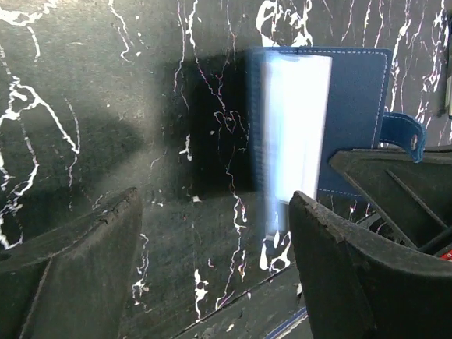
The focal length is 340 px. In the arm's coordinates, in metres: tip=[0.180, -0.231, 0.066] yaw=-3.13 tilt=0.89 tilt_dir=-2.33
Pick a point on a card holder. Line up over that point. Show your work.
Card holder: at (319, 121)
Going straight down, the gripper lands at: (154, 166)
Gap right in the picture ≈ 0.077 m
Gap up in the picture ≈ 0.024 m
Picture right, in the arm's axes = (cos(yaw), sin(yaw)) = (cos(-3.13), sin(-3.13)) = (-1.000, -0.012)
Picture up, in the arm's axes = (-sin(yaw), cos(yaw)) = (0.012, -1.000)
Move = gap right · picture right + gap up · picture up = 0.077 · (-1.000, -0.012) + 0.024 · (0.012, -1.000) = (-0.077, -0.025) m
Target = tip + move = (0.180, -0.231) + (-0.077, -0.025) = (0.103, -0.256) m
Length of the move = √((-0.077)² + (-0.025)²) = 0.081 m
Lined up before the move (within 0.02 m)? 0.081 ≥ 0.02, so no
